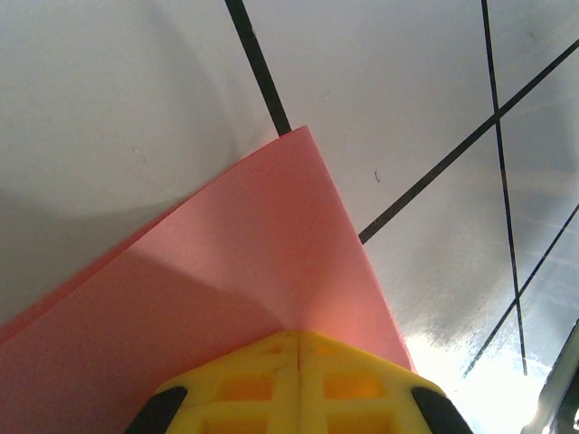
The pink paper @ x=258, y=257 is located 3 cm from the end effector's fingertips.
